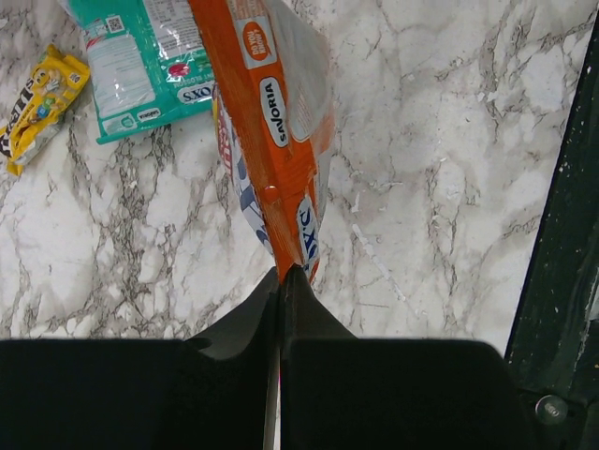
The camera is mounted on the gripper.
Operator: How far does the point at x=562, y=164 lie from the point of view of this shot? Roughly is fine.
Robot: approximately 34 centimetres
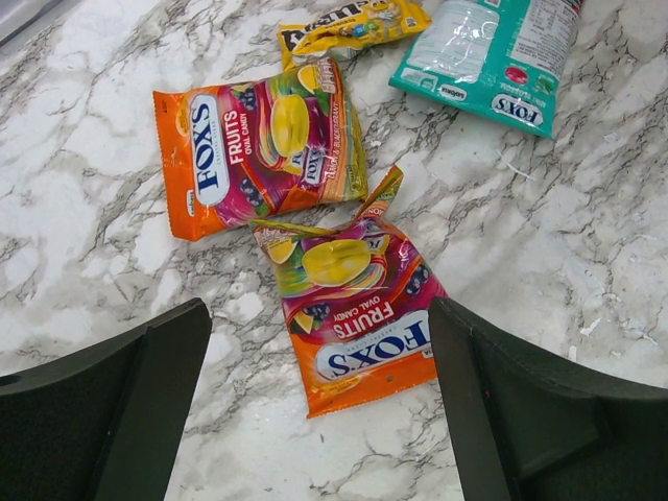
Operator: How far does the point at x=133, y=409 lie from the point of view of this shot? Roughly is fine.
Robot: approximately 9 centimetres
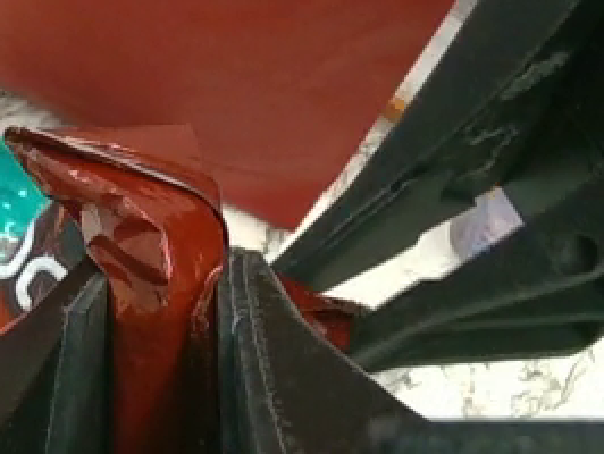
Operator: How far does the point at x=80, y=389 lie from the point of view of this shot? Roughly is fine.
Robot: approximately 9 centimetres
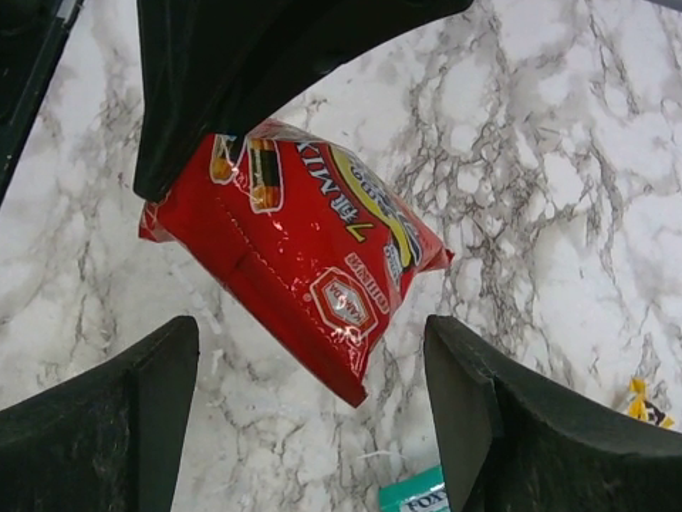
Operator: How far does the point at x=577, y=88 lie from the point of view of this shot? Roughly is fine.
Robot: approximately 57 centimetres
